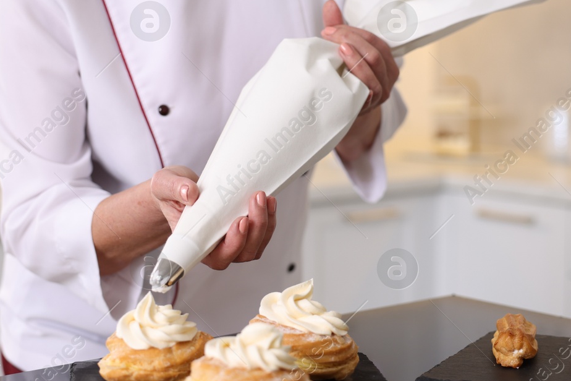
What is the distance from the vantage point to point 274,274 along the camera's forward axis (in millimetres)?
1281

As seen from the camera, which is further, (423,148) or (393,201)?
(423,148)

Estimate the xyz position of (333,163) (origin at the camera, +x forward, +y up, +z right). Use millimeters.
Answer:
(2886, 86, 152)

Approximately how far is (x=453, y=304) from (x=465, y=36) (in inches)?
85.4

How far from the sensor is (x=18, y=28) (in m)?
1.12

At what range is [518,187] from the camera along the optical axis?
2.44 metres

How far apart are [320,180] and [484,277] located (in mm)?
547

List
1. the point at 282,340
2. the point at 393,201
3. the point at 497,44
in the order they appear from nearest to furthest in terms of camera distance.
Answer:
the point at 282,340
the point at 393,201
the point at 497,44

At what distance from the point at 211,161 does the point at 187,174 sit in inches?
1.7

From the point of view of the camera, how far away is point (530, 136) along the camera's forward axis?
3003 mm

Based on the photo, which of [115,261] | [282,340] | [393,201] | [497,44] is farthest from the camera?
[497,44]

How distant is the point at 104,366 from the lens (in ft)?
2.71

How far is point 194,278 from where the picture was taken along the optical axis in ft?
3.91

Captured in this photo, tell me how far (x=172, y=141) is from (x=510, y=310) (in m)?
0.48

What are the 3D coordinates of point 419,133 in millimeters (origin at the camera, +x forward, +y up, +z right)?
(3293, 205, 487)

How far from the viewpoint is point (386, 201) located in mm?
2540

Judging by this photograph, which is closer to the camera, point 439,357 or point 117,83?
point 439,357

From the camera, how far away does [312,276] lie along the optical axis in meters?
2.45

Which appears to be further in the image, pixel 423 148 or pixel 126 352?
pixel 423 148

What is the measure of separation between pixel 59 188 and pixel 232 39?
0.31m

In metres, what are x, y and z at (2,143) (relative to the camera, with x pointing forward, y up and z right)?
(1.13, 0.06, -0.35)

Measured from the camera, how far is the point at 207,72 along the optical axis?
119 cm

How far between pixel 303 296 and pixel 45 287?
467 mm
